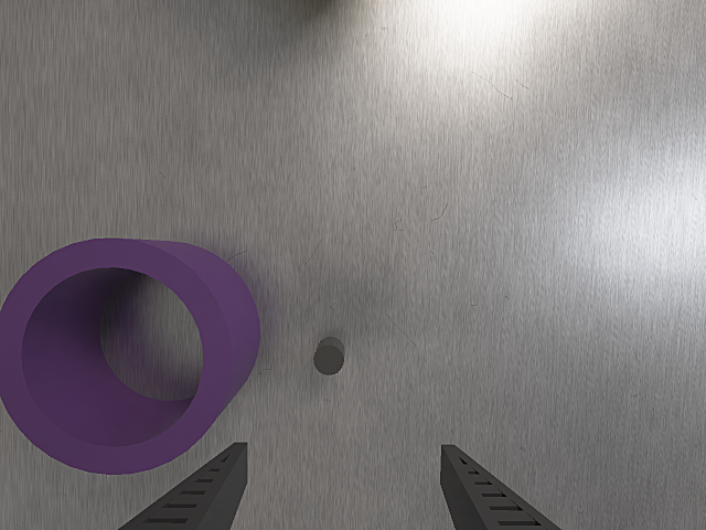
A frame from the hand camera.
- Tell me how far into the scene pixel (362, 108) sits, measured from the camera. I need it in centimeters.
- about 19.9 centimeters
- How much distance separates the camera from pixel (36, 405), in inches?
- about 6.1 inches
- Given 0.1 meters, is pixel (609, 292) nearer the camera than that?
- no
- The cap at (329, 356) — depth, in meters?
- about 0.185 meters
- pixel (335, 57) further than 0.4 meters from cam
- no
